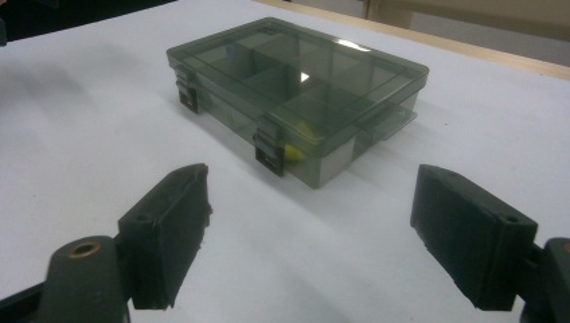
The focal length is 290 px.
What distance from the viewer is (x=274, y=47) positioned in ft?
1.006

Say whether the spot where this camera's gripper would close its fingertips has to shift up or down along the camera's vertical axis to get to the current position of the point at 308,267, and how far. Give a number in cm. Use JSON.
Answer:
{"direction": "down", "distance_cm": 5.3}

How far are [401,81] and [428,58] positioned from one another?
162 millimetres

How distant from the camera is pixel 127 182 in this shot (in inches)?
8.58

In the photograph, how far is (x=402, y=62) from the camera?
0.250m

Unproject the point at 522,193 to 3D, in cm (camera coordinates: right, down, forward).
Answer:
(16.1, 2.1, 19.7)

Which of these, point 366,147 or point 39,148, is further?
point 39,148

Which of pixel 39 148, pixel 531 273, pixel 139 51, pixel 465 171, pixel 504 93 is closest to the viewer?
pixel 531 273

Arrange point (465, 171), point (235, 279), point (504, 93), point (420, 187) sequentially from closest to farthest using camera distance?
point (420, 187)
point (235, 279)
point (465, 171)
point (504, 93)

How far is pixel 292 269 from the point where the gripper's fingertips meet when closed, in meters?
0.076

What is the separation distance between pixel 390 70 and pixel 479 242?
21.9cm

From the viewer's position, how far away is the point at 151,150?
0.803 feet

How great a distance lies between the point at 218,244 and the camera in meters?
0.179

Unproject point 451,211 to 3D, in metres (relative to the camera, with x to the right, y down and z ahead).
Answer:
(0.045, 0.013, 0.078)

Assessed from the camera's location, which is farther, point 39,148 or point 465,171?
point 39,148

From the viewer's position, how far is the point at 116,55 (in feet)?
1.282

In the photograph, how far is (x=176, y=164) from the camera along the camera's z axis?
0.231m

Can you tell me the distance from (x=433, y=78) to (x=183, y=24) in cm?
38.3

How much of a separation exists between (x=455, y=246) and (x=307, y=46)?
28.4cm

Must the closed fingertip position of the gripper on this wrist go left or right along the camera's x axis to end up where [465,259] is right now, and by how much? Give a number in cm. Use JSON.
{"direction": "right", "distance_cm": 3.7}

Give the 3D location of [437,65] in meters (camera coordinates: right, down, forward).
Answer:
(0.177, -0.112, 0.337)

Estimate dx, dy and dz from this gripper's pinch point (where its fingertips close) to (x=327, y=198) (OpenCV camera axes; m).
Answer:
(0.020, 0.019, 0.089)

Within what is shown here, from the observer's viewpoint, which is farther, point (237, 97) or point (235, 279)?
point (237, 97)

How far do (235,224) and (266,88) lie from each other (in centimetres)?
12.5

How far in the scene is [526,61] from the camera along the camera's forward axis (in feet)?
1.263

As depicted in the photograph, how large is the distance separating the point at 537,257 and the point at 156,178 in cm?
21.8

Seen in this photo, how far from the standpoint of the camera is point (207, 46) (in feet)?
0.990
